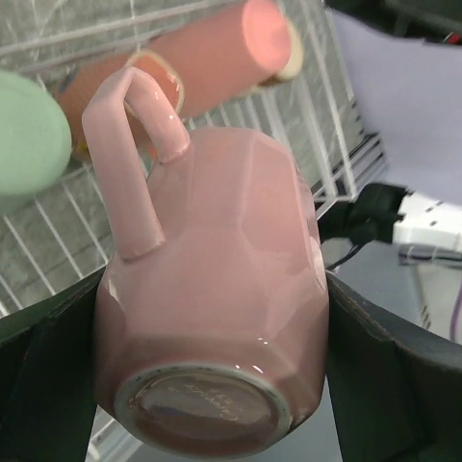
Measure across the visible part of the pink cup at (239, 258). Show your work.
True span ≈ 6.5 cm
Edges: (106, 265), (321, 255)
Span in pixels = √((321 - 106)² + (265 - 255)²) = 215 px
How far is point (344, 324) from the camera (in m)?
0.115
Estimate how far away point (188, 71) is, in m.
0.336
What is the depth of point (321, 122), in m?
0.672
